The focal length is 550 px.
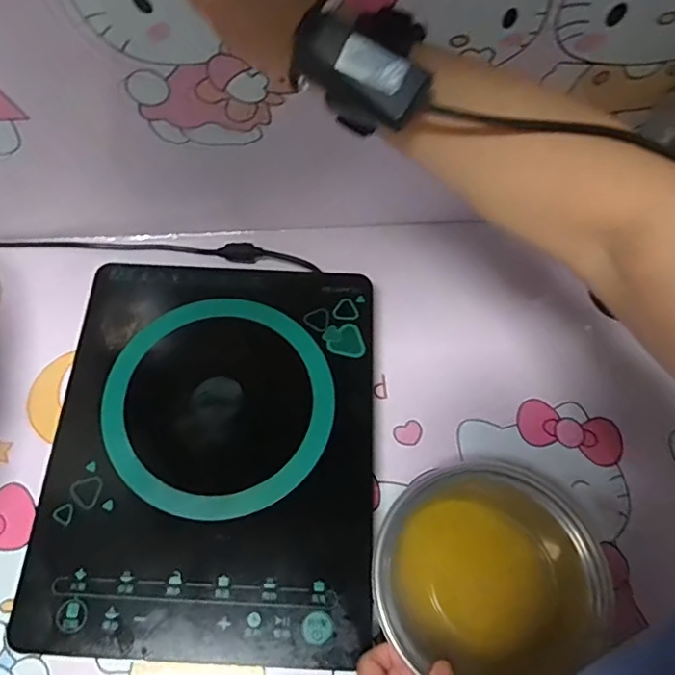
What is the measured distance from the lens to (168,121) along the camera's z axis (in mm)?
473

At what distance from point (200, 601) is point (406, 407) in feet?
0.830

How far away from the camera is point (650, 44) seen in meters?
0.488

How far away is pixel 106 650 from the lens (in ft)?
1.332

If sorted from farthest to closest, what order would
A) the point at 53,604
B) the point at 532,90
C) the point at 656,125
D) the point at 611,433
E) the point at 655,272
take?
the point at 611,433, the point at 656,125, the point at 53,604, the point at 532,90, the point at 655,272

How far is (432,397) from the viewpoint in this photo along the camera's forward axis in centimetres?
54.6

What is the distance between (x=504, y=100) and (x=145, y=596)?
0.423 metres

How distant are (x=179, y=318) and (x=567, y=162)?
35.2 cm

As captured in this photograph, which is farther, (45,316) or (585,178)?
(45,316)

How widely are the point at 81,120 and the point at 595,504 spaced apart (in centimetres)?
59.5

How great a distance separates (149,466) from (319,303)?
8.49 inches

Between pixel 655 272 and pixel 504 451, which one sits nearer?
pixel 655 272

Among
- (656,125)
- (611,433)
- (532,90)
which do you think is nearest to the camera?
(532,90)

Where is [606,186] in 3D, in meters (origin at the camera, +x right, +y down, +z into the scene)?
(0.128, -0.072, 0.272)

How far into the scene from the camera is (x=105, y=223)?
594mm

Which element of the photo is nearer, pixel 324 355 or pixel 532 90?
pixel 532 90

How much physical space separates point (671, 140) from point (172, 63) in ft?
1.362

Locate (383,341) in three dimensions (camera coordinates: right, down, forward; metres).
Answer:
(0.046, 0.004, 0.563)

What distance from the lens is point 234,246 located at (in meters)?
0.592

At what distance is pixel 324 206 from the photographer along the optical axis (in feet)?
1.935

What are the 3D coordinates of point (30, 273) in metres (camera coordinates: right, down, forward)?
(-0.331, -0.068, 0.581)

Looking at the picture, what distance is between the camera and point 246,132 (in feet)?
1.609

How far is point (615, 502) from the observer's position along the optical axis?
51.3 cm
